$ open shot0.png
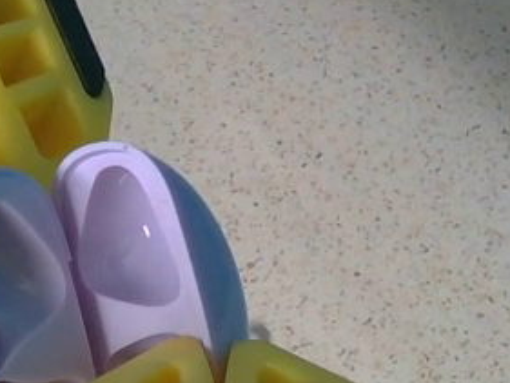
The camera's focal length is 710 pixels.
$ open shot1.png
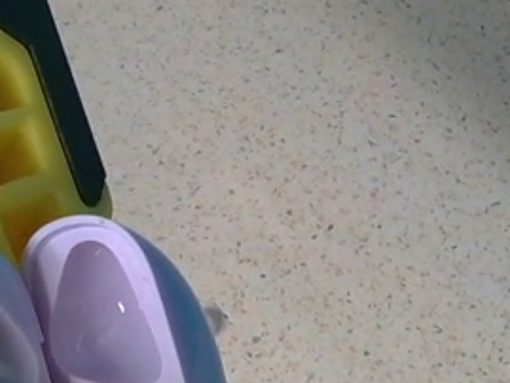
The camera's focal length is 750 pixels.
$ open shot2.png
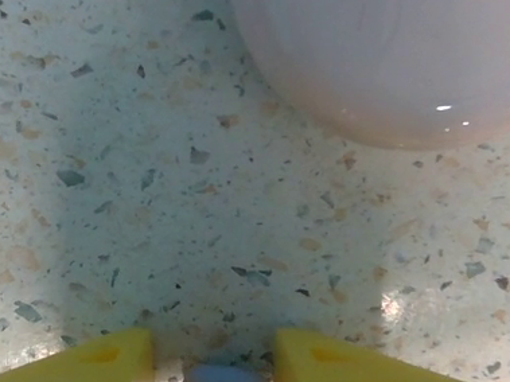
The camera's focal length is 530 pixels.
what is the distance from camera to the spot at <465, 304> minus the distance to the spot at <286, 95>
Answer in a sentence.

How much farther the spot at <465, 304> is than the spot at <286, 95> from the camera: 2.5 cm.

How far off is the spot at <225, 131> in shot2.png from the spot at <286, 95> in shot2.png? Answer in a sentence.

The distance from the spot at <286, 95> in shot2.png to the spot at <225, 131> in shot2.png is 1.7 cm.

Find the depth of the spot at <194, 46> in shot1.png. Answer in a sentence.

From the lens, the spot at <194, 46> in shot1.png is about 52.9 cm away.

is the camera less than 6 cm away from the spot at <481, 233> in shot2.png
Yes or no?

no

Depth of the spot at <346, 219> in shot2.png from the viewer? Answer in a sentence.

Measured from the camera, the spot at <346, 219> in shot2.png is 8.9 cm away.

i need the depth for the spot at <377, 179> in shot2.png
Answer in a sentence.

Along the camera's viewing axis, the spot at <377, 179> in shot2.png is 8.7 cm out.

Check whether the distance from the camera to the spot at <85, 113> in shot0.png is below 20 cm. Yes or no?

yes

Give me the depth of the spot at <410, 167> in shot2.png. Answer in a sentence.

The estimated depth of the spot at <410, 167> in shot2.png from the camera is 8.7 cm.

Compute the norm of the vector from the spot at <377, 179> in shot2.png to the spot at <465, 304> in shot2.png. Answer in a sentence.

The 3D distance between the spot at <377, 179> in shot2.png and the spot at <465, 304> in shot2.png comes to 2.8 cm.

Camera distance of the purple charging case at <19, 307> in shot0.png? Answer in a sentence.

The purple charging case at <19, 307> in shot0.png sits 9.0 cm from the camera.

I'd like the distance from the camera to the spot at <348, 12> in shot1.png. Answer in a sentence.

In camera coordinates, the spot at <348, 12> in shot1.png has a depth of 54.1 cm.

